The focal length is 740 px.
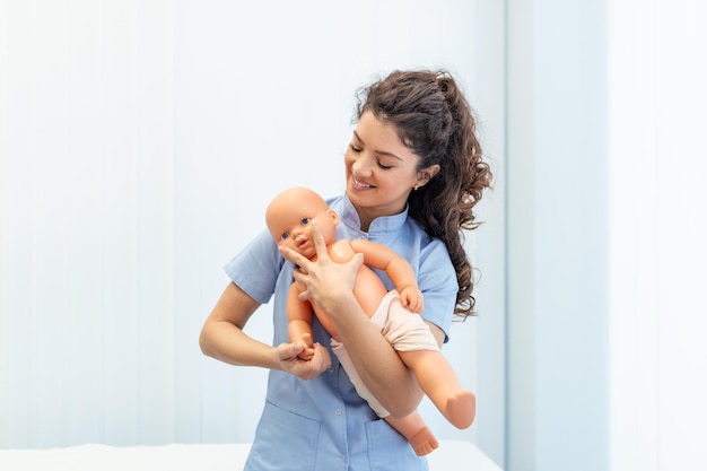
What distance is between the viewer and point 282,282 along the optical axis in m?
1.58

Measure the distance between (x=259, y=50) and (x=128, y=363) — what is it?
134 centimetres

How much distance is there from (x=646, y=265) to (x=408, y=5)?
1.43 metres

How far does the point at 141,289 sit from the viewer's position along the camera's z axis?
9.52 ft

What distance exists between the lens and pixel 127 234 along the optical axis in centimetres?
289

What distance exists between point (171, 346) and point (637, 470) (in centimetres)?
175

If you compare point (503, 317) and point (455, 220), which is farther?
point (503, 317)

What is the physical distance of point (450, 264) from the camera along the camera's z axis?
1.62m

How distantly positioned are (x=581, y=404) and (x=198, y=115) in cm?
183

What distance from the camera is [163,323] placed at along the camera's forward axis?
2912mm

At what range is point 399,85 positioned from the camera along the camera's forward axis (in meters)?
1.53

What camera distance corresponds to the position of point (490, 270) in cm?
303

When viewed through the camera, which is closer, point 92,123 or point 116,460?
point 116,460

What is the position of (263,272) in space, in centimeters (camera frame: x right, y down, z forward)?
(-19, 8, 160)

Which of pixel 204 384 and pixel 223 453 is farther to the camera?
pixel 204 384

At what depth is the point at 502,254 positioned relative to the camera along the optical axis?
3.02m

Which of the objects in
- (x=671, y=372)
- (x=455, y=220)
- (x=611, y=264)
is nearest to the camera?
(x=455, y=220)

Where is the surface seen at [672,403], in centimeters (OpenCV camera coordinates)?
(94, 50, 217)

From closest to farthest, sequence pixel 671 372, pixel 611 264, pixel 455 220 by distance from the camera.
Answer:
1. pixel 455 220
2. pixel 671 372
3. pixel 611 264

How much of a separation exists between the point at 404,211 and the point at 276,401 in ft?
1.63

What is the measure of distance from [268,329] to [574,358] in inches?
46.2

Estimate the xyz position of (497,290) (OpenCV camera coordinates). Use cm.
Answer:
(59, 23, 302)

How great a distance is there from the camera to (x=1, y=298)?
2848 mm
